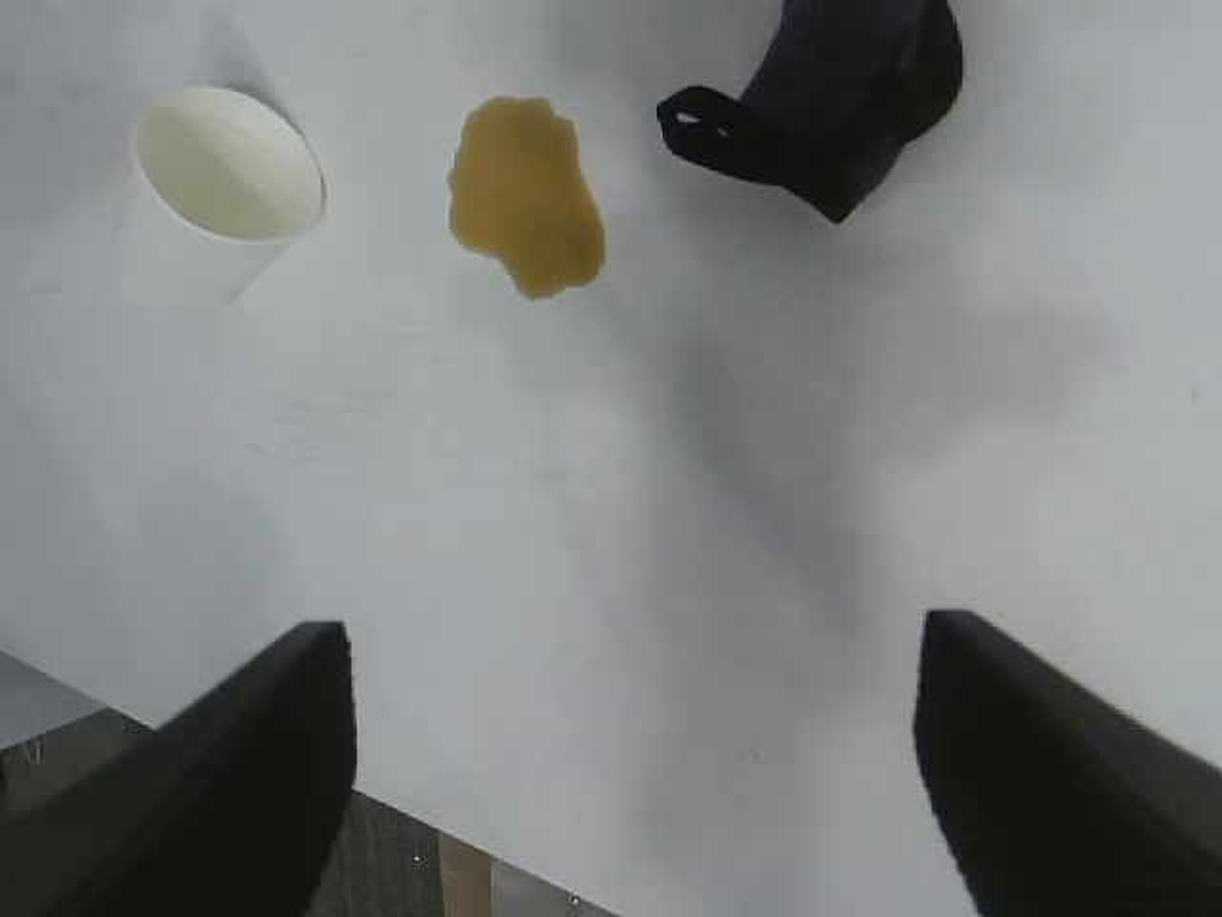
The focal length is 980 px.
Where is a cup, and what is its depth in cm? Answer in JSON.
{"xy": [226, 190], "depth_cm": 42.1}
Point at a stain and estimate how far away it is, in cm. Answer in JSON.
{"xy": [524, 209], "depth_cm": 33.9}
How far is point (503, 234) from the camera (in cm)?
34.5
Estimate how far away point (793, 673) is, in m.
0.313
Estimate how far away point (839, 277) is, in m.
0.290
